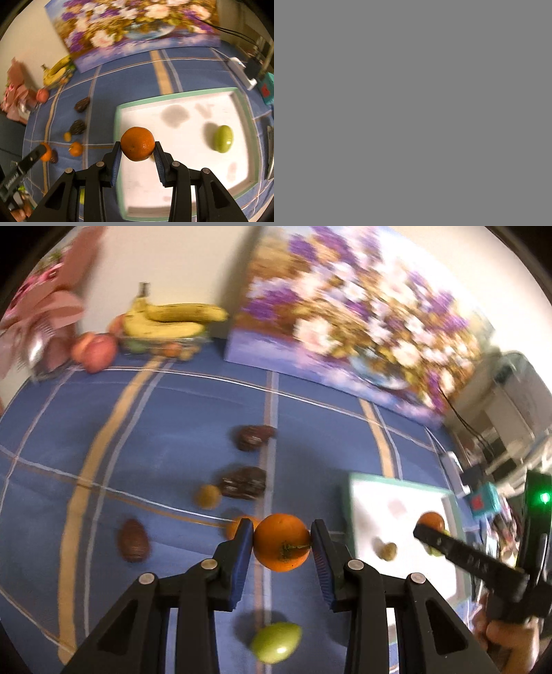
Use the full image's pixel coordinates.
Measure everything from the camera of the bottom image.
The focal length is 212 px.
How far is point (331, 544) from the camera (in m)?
0.086
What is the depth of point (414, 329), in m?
0.300
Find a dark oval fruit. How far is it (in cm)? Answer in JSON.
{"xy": [133, 539], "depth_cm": 15.5}
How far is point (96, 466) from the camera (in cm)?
19.3
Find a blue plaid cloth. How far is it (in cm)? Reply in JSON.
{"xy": [155, 432], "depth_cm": 24.3}
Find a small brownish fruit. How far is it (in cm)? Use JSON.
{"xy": [386, 549], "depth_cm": 23.9}
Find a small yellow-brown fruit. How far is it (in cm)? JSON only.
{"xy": [208, 495], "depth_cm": 20.8}
